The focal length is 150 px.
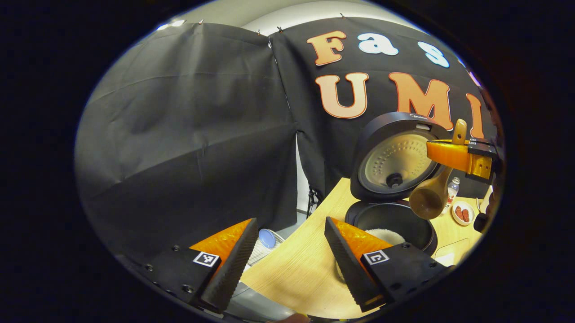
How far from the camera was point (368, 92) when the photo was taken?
61.5 cm

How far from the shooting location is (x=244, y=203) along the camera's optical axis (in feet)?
2.441

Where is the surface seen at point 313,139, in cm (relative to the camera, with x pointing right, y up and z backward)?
(20.0, 20.4, -107.1)

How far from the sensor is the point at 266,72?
81.1 cm

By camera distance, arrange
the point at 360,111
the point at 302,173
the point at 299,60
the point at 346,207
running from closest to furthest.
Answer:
the point at 346,207, the point at 360,111, the point at 299,60, the point at 302,173

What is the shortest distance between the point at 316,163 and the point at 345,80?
0.731 metres

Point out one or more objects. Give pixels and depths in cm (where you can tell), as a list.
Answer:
- wooden spoon (427,202)
- small bottle (453,188)
- white rack (258,254)
- table (296,269): 29.4 cm
- dark rice cooker (390,220): 30.0 cm

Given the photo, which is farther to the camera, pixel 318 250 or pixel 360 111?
pixel 360 111

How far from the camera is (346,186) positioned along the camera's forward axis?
73.5cm

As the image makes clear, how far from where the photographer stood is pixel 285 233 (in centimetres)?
130.1

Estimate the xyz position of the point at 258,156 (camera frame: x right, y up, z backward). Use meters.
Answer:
(-0.161, 0.044, -0.791)

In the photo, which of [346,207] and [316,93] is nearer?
[346,207]

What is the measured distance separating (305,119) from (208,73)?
29.84 inches

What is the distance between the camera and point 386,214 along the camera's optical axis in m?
0.303

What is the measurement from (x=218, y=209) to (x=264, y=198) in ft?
1.181

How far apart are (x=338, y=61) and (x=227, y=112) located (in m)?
0.765

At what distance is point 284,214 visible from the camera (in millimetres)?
1251

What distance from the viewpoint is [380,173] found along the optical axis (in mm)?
282
